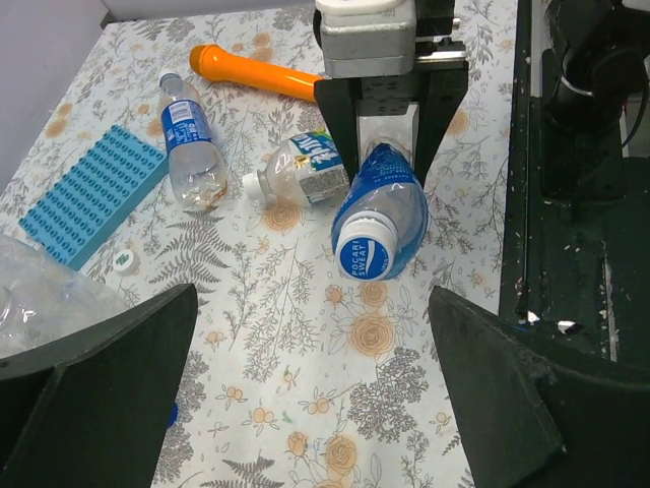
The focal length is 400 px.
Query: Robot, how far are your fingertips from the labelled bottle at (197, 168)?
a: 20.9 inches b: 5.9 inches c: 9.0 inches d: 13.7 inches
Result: d
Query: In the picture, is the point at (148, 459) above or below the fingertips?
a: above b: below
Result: b
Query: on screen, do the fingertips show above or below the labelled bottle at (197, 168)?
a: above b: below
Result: b
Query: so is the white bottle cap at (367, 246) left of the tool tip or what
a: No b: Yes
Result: a
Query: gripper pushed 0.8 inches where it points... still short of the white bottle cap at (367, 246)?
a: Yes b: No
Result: a
